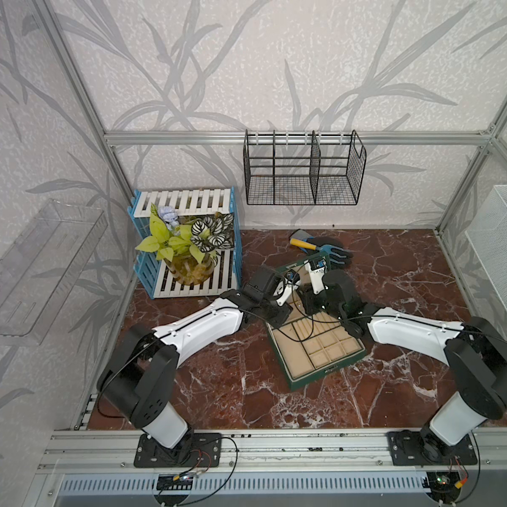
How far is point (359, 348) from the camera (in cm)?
86.2
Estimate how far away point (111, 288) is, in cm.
103.9
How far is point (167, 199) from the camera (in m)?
0.930
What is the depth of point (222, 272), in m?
1.072
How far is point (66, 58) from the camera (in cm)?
77.7
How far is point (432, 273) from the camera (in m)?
1.095
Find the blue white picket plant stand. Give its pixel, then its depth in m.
(154, 273), 1.058 m
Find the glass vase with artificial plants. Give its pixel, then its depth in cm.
(189, 247), 85.1 cm
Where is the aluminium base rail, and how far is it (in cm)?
(256, 468), 73.4 cm
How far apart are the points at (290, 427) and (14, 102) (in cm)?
97.4
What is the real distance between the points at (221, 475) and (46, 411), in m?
0.451
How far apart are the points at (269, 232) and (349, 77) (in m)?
0.588
